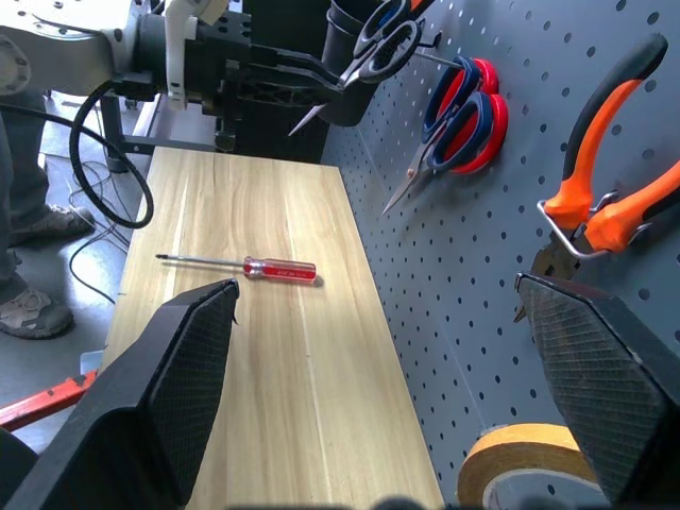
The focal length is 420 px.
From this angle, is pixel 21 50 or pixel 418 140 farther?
pixel 418 140

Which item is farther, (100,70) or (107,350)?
(107,350)

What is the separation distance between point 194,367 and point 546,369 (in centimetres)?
7.6

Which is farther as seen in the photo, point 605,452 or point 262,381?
point 262,381

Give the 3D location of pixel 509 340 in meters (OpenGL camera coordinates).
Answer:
(0.118, -0.058, -0.282)

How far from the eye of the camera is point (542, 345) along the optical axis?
3.77 inches

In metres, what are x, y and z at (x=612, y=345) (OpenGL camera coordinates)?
(0.047, -0.016, -0.071)

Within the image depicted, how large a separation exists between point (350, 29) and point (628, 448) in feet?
1.360

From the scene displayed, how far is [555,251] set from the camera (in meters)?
0.227

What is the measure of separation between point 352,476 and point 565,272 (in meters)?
0.239

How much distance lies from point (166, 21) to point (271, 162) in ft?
1.442

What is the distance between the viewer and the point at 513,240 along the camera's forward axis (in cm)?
28.2

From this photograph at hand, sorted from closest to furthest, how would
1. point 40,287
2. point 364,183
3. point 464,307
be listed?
point 464,307 < point 364,183 < point 40,287

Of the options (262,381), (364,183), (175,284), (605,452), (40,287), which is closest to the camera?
(605,452)

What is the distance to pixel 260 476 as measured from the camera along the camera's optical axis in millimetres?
329

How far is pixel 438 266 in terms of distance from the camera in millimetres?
373

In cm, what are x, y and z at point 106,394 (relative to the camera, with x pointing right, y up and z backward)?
(-3.5, -2.1, -6.2)

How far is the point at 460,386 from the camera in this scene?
334mm

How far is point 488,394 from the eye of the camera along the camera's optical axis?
11.86 inches

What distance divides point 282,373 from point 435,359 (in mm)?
144

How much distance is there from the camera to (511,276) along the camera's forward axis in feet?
0.928

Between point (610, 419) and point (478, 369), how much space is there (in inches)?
10.05

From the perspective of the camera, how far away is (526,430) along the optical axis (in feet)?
0.536
